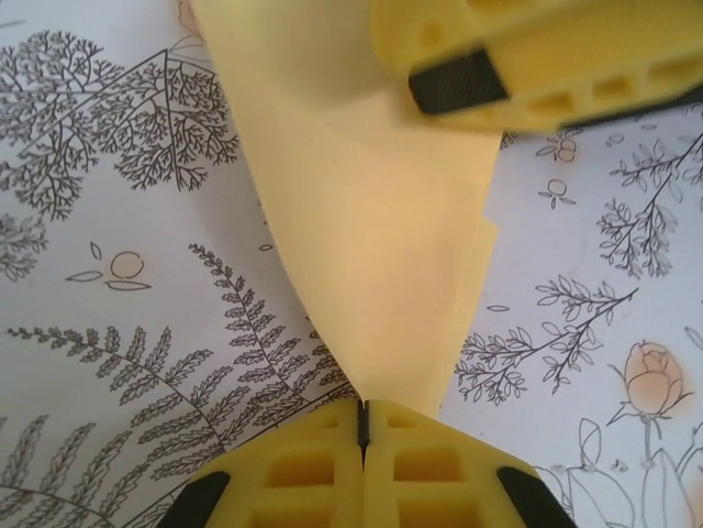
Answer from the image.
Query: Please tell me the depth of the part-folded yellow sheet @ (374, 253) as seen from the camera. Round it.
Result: Approximately 4 inches
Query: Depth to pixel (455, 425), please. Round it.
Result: Approximately 4 inches
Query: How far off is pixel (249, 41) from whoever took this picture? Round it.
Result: Approximately 5 inches
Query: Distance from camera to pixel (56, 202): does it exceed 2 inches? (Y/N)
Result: Y
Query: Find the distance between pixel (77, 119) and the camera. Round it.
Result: Approximately 5 inches
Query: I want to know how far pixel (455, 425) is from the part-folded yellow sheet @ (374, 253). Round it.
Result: Approximately 2 inches
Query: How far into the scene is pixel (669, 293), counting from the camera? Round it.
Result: Approximately 5 inches
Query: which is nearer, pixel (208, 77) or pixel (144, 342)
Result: Pixel (144, 342)
